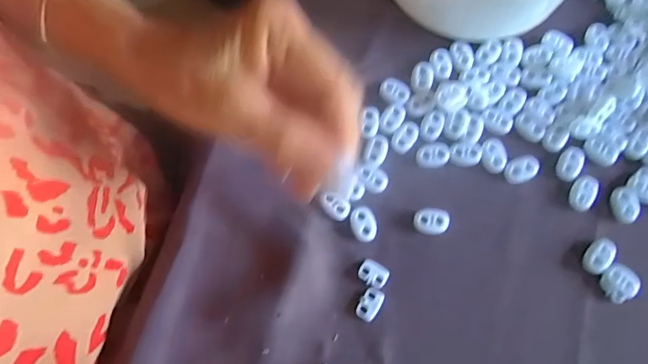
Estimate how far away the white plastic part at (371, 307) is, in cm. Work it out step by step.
Edge pixels: (378, 289), (361, 319)
Actual size ≈ 2.2 cm
Apparent size = √((378 - 361)² + (319 - 289)²) = 34 px
Focal length ≈ 440 px
Distance = focal length × actual size / apparent size = 440 × 2.2 / 34 = 28.5 cm
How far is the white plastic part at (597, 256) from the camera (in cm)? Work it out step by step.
Edge pixels: (611, 240), (587, 272)
Actual size ≈ 2.6 cm
Apparent size = √((611 - 587)² + (272 - 240)²) = 40 px
Distance = focal length × actual size / apparent size = 440 × 2.6 / 40 = 28.6 cm
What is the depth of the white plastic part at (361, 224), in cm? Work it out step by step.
Edge pixels: (363, 206), (363, 242)
Actual size ≈ 2.4 cm
Apparent size = 242 - 206 = 36 px
Distance = focal length × actual size / apparent size = 440 × 2.4 / 36 = 29.3 cm
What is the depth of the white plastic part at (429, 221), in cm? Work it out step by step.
Edge pixels: (413, 221), (450, 221)
Actual size ≈ 2.5 cm
Apparent size = 450 - 413 = 37 px
Distance = focal length × actual size / apparent size = 440 × 2.5 / 37 = 29.7 cm
